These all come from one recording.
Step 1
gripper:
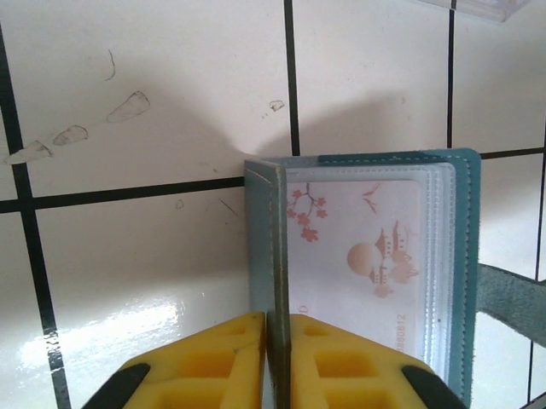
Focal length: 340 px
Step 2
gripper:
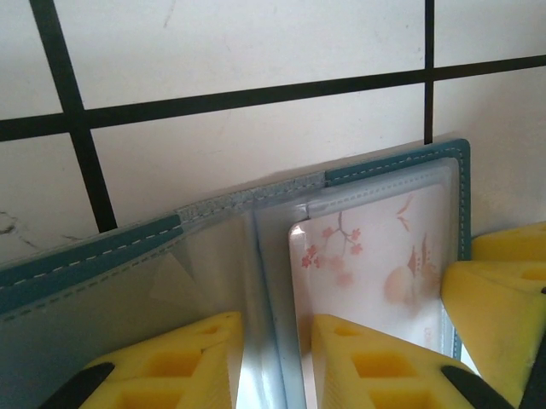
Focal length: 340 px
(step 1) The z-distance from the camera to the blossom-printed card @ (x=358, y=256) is 123 millimetres.
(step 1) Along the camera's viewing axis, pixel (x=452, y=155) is 115 millimetres out.
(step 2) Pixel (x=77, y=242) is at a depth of 74 millimetres.
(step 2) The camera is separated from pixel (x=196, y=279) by 84 millimetres.
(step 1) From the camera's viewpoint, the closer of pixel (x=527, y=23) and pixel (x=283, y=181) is pixel (x=283, y=181).
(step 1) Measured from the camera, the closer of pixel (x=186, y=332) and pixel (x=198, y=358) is pixel (x=198, y=358).
